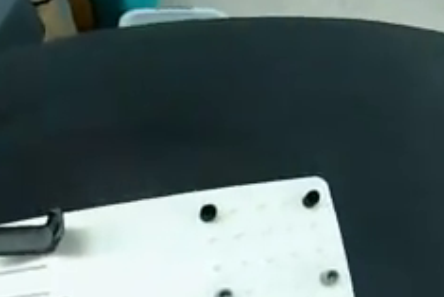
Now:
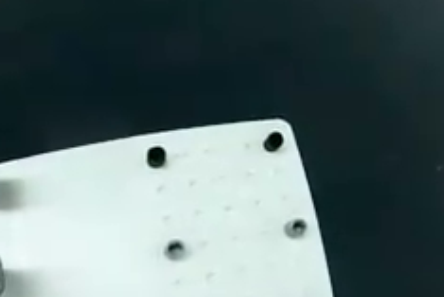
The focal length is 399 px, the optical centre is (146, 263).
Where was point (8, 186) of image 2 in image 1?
[74, 234]
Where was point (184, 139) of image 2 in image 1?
[232, 196]
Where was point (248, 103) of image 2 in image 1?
[288, 160]
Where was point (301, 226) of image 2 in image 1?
[334, 275]
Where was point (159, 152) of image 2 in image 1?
[211, 208]
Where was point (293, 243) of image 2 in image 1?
[327, 290]
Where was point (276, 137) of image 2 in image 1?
[314, 194]
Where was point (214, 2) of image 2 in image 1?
[257, 62]
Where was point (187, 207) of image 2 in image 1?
[235, 258]
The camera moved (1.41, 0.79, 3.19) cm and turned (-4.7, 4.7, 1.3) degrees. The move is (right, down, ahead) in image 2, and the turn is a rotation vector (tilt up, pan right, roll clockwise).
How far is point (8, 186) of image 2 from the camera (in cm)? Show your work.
Match in image 1: (74, 234)
Lens distortion: too large to triangulate
Depth by eye ≈ 24.9 cm
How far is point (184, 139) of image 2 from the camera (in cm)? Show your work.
Match in image 1: (232, 196)
Lens distortion: too large to triangulate
Depth by eye ≈ 25.5 cm
